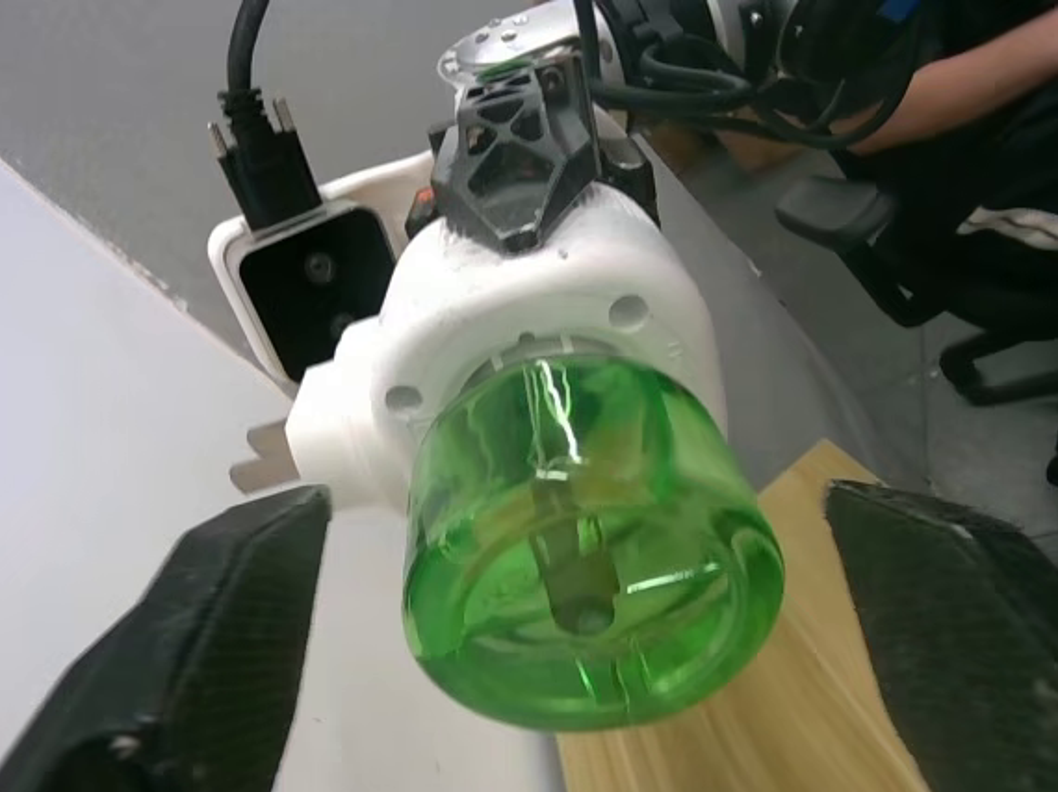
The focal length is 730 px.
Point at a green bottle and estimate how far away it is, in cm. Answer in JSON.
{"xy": [596, 566], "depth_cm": 9.2}
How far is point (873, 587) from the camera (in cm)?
9.2
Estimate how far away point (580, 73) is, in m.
0.153
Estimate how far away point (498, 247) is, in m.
0.115
